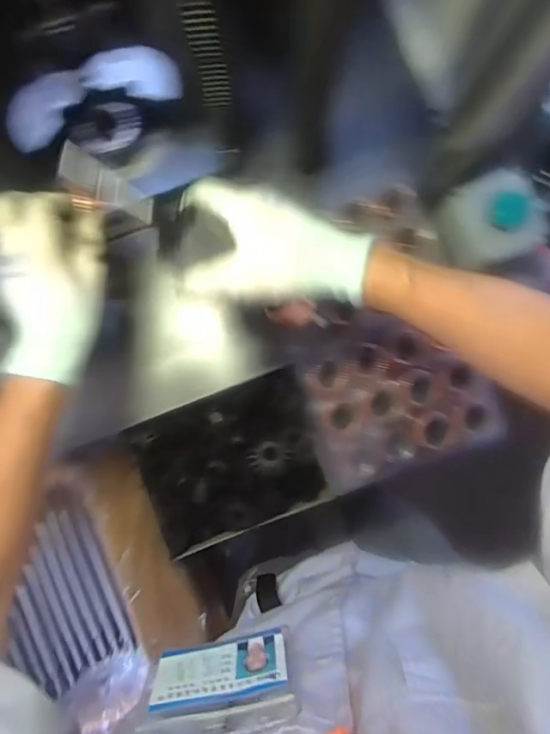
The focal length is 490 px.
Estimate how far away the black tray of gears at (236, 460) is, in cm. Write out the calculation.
Edge pixels: (148, 491), (312, 426)
Actual span ≈ 20.9 cm
Span in the image = √((312 − 148)² + (491 − 426)²) = 176 px
Depth = focal length × actual span ÷ span in the image = 490 × 20.9 ÷ 176 = 58.2 cm
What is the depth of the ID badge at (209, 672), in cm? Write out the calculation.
Edge pixels: (150, 691), (287, 659)
Actual span ≈ 9.3 cm
Span in the image = √((287 − 150)² + (691 − 659)²) = 141 px
Depth = focal length × actual span ÷ span in the image = 490 × 9.3 ÷ 141 = 32.3 cm
